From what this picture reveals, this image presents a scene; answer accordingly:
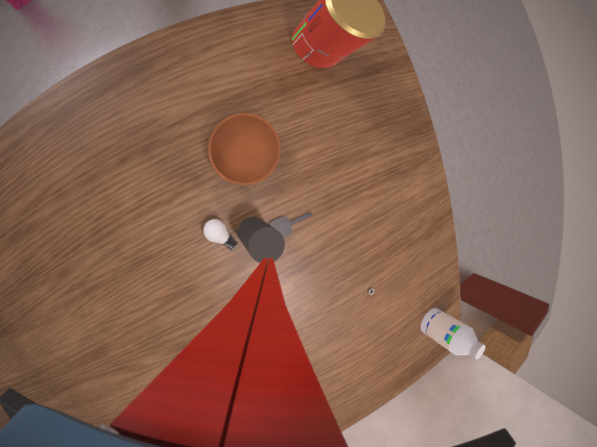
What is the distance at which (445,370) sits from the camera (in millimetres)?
533

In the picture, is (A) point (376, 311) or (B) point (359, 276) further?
(A) point (376, 311)

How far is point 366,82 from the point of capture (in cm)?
35.6

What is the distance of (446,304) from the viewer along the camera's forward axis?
51.1cm

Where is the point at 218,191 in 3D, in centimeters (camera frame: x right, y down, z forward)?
(-9.4, -3.9, 31.3)

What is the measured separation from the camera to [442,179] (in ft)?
1.44

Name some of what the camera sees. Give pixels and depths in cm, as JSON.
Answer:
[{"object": "bowl", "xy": [244, 149], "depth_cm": 31.1}, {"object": "bottle", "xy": [451, 333], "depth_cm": 41.8}, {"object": "bulb", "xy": [219, 233], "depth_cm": 29.6}, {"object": "can", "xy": [338, 25], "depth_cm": 22.1}, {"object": "key", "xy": [287, 224], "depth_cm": 34.7}, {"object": "cylinder", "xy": [261, 239], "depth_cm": 26.8}]

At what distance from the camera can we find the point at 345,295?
1.328 ft

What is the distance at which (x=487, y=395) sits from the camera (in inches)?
16.29

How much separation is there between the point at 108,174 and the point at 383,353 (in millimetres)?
533

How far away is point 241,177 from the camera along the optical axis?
0.31 metres

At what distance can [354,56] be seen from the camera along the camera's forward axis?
0.34m

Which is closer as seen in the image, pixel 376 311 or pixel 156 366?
pixel 156 366

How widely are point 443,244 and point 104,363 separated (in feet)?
1.98

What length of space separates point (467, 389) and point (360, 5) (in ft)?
2.35

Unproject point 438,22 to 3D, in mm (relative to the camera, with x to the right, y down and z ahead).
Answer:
(1054, -1492, 1461)

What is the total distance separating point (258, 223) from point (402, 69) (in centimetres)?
33.9

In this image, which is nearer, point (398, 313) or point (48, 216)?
point (48, 216)
